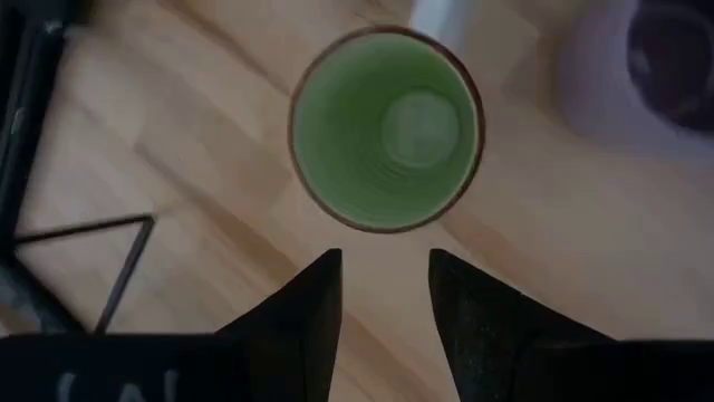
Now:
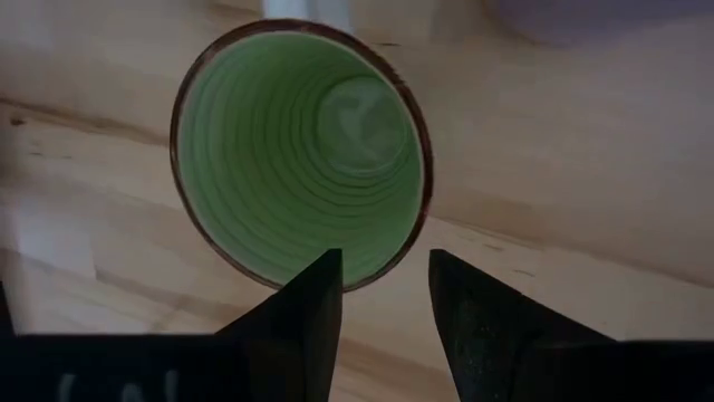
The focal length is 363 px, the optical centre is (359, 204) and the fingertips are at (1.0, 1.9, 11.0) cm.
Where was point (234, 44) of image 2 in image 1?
[386, 34]
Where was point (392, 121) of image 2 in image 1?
[443, 135]
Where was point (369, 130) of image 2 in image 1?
[424, 136]
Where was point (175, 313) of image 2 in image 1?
[186, 204]
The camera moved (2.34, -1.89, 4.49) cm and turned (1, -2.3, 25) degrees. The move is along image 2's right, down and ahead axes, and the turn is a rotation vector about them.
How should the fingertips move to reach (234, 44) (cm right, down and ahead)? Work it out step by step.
Same point in image 1: (386, 34)
Lens distortion: small
Without the rotation = (386, 34) rotated by (-1, 2.3, -25) degrees = (327, 43)
Parallax in x = 327 - 234 = 93 px
Pixels from centre = 327 - 359 = -32 px
Depth = (focal length * move right - pixels from centre * move ahead) / parallax = (363 * 2.34 - (-32) * 4.49) / 93 = (849.42 - (-143.68)) / 93 = 993.1 / 93 = 10.7 cm
Right of the camera = (x - centre x) * depth / focal length = (234 - 359) * 10.7 / 363 = -3.7 cm
Down from the camera = (y - centre y) * depth / focal length = (44 - 204) * 10.7 / 363 = -4.7 cm
From the fingertips = (right, down, depth) - fingertips = (-3.7, -4.7, 10.7) - (1.0, 1.9, 11.0) = (-4.7, -6.6, -0.3) cm
Between the fingers? no
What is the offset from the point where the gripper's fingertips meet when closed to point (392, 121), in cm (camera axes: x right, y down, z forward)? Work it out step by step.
Same point in image 1: (443, 135)
Lens distortion: small
Without the rotation = (443, 135) rotated by (-1, 2.3, -25) degrees = (422, 109)
Parallax in x = 422 - 392 = 30 px
Pixels from centre = 422 - 359 = 63 px
Depth = (focal length * move right - pixels from centre * move ahead) / parallax = (363 * 2.34 - 63 * 4.49) / 30 = (849.42 - 282.87) / 30 = 566.55 / 30 = 18.9 cm
Right of the camera = (x - centre x) * depth / focal length = (392 - 359) * 18.9 / 363 = 1.7 cm
Down from the camera = (y - centre y) * depth / focal length = (121 - 204) * 18.9 / 363 = -4.3 cm
From the fingertips = (right, down, depth) - fingertips = (1.7, -4.3, 18.9) - (1.0, 1.9, 11.0) = (0.7, -6.2, 7.9) cm
Between the fingers? no
